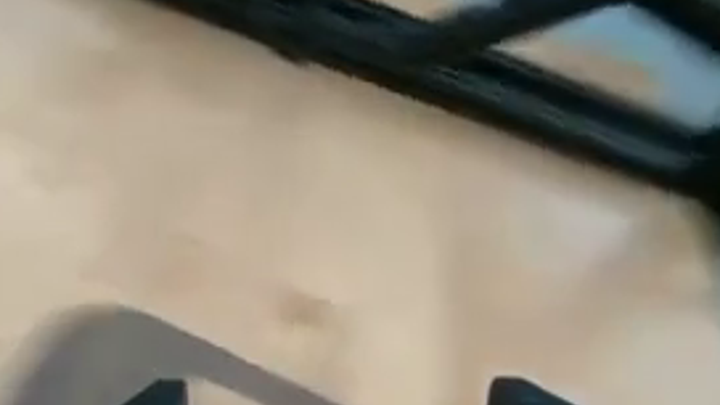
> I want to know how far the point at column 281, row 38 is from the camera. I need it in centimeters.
53.8 cm
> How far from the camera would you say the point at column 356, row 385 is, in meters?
0.366 m
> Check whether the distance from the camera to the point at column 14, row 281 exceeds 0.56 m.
no
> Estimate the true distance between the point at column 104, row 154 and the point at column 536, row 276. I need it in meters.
0.235 m
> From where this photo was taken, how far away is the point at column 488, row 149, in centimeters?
54.9 cm
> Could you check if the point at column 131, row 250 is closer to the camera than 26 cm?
no
